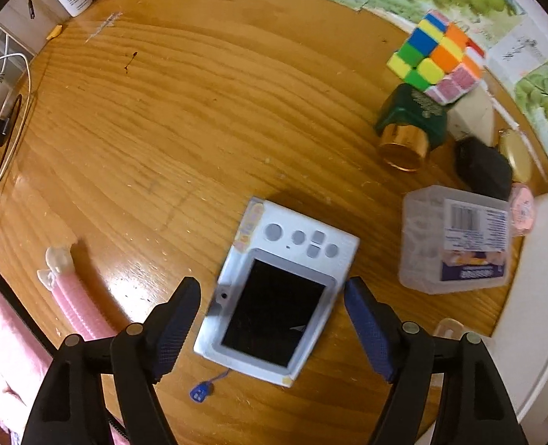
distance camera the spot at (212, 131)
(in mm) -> 139 mm
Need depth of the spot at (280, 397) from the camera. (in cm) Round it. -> 13 cm
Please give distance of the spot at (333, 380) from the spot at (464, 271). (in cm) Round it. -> 11 cm
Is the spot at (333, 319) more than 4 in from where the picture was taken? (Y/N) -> Y
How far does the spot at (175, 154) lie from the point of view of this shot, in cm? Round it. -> 14 cm
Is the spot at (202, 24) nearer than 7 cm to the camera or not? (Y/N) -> N
